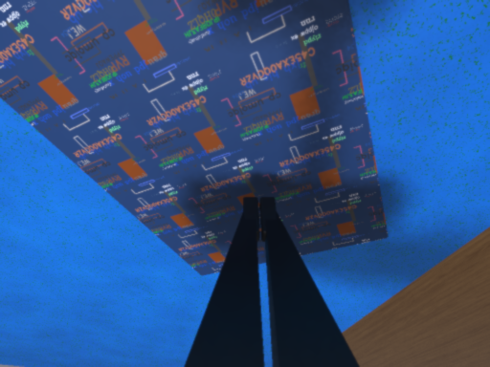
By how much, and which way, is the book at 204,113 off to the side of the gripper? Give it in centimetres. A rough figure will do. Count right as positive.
-3
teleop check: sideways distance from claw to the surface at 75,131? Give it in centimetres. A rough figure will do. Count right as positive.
-10
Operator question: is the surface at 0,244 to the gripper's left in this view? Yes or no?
yes
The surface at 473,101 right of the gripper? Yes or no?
yes
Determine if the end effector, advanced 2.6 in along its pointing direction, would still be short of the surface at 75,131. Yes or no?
no
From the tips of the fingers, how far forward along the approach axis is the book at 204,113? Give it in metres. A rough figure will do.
0.03
